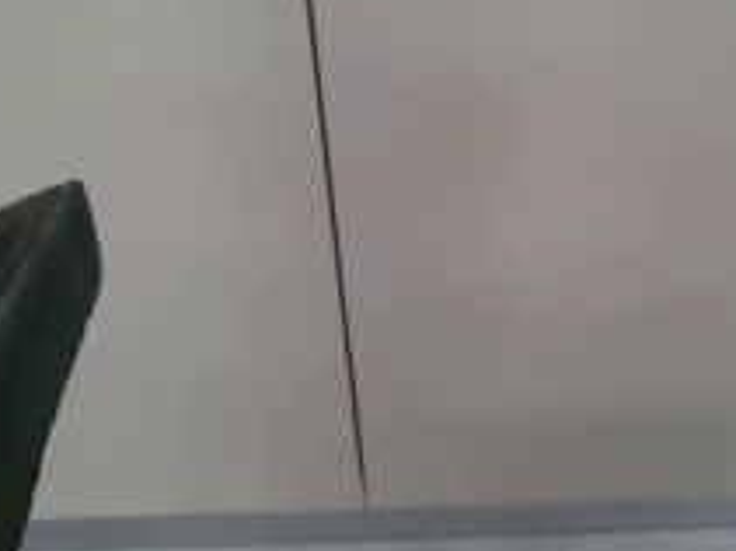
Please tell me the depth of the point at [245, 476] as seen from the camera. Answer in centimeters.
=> Estimated at 74.5 centimeters.
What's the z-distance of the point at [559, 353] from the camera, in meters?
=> Depth: 0.673 meters.
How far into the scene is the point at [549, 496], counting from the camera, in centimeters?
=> It's roughly 77.4 centimeters from the lens.
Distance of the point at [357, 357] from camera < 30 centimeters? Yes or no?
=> No
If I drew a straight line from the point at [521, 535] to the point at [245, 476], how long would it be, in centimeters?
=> 24.1 centimeters
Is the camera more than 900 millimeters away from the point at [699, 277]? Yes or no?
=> No
